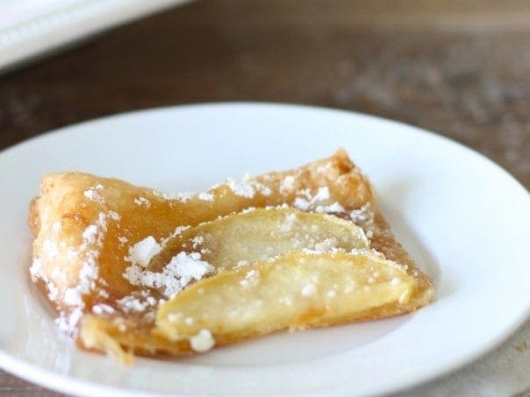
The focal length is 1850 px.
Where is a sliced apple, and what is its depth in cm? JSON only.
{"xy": [287, 295], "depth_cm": 43.7}
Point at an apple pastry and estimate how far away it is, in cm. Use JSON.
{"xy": [217, 258], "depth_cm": 45.6}
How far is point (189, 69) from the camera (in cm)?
64.7
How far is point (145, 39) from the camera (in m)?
0.68
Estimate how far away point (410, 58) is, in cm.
67.1
